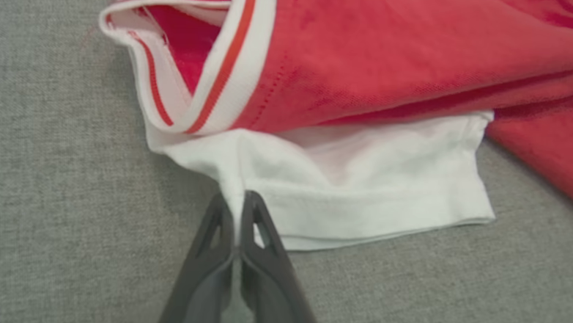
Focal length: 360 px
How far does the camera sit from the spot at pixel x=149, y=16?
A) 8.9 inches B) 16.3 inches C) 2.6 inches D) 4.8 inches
D)
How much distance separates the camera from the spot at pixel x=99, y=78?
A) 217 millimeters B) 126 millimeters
B)
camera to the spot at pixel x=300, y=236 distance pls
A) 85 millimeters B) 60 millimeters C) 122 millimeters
C)
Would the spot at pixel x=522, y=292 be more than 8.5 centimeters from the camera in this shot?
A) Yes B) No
A)
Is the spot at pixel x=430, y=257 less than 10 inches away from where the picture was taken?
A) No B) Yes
B)
